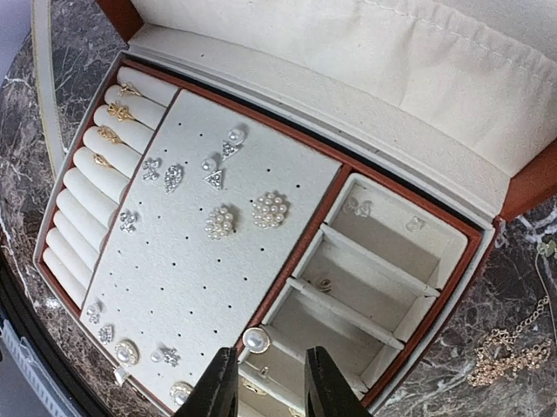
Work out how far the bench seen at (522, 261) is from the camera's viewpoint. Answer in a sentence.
Along the camera's viewing axis, the bench seen at (522, 261) is 5.3 in out.
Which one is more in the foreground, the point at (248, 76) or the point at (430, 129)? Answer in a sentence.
Of the point at (248, 76) and the point at (430, 129), the lower depth value goes to the point at (430, 129).
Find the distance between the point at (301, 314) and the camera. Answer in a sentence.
From the lens, the point at (301, 314) is about 5.1 in away.
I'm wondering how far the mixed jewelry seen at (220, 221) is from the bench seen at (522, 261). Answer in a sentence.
Taking depth into account, the bench seen at (522, 261) and the mixed jewelry seen at (220, 221) are 6.9 in apart.
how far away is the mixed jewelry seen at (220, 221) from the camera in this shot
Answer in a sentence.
In camera coordinates, the mixed jewelry seen at (220, 221) has a depth of 4.7 in.
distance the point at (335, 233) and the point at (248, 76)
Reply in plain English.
Straight-line distance, the point at (335, 233) to the point at (248, 76): 3.1 in.
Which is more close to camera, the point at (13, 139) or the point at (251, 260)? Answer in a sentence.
Out of the point at (13, 139) and the point at (251, 260), closest to the camera is the point at (251, 260).
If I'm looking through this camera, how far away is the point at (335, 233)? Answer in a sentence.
The distance from the camera to the point at (335, 233) is 4.4 in.
